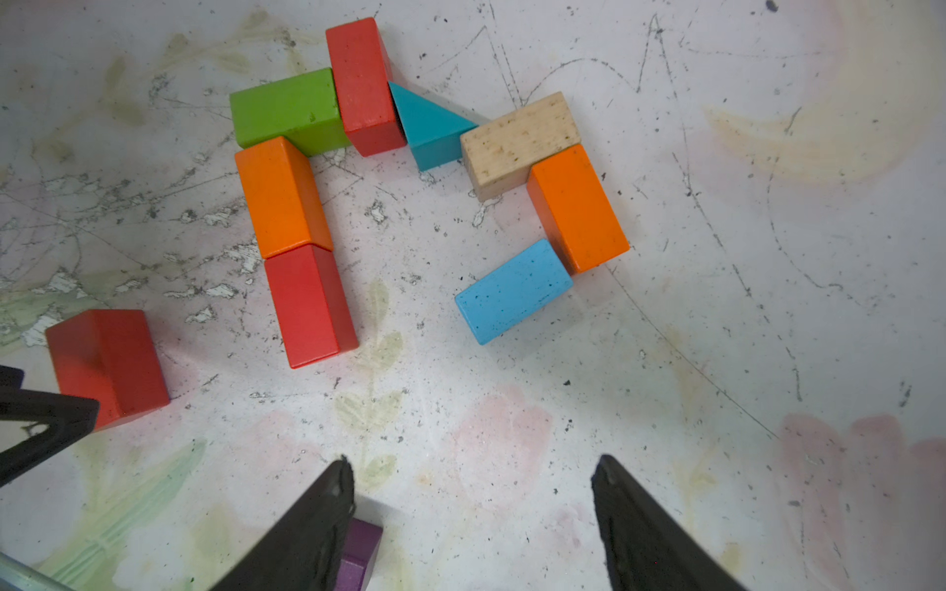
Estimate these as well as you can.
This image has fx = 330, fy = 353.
**Question:** What left-right and up-down translation of the end effector aligns it with the green brick, leaving depth alone?
**Answer:** Left: 4.0 inches; up: 3.6 inches

**Question:** What left-right and up-down translation of the end effector aligns it with the teal triangle, leaving depth alone?
**Answer:** Left: 0.9 inches; up: 3.2 inches

**Question:** What left-right and up-down translation of the end effector aligns it with the purple cube, leaving depth alone?
**Answer:** Left: 2.3 inches; down: 4.2 inches

**Question:** Determine the axial distance between the fingertips and the purple cube.
**Answer:** 1.7 inches

